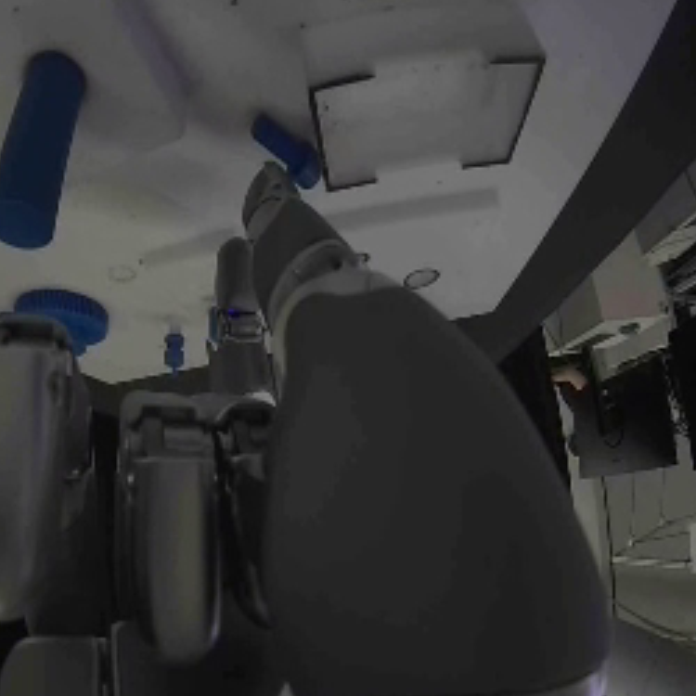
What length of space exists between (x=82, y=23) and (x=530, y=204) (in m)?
0.20

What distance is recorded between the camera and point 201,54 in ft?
0.30

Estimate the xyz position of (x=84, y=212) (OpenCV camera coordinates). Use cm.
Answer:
(-11.2, -4.8, 13.1)

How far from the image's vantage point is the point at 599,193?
0.608 feet

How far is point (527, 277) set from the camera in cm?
28.1

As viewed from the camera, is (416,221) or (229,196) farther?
(416,221)

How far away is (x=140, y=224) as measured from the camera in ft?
0.48

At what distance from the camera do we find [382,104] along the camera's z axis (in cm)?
9.9

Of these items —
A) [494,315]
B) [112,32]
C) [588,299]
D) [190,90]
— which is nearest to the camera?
[112,32]

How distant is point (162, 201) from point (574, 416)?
2.10 m

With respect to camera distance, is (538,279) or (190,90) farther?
(538,279)

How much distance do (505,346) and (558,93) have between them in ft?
1.21

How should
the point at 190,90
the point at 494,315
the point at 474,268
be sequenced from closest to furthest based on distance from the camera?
1. the point at 190,90
2. the point at 474,268
3. the point at 494,315

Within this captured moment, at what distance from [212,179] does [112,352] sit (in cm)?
19.0

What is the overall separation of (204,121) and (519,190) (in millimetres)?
150

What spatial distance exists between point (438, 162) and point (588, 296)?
162.3 cm

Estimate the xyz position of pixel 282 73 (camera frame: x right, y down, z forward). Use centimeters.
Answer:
(-1.9, -7.0, 10.4)

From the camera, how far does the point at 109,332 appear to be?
231 millimetres

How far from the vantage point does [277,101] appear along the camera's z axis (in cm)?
11.2

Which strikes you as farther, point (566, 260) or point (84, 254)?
point (566, 260)

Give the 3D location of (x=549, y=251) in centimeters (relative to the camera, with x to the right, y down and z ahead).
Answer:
(14.5, -5.4, 24.5)

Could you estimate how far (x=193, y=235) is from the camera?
0.535ft

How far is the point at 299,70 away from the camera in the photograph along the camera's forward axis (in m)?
0.10
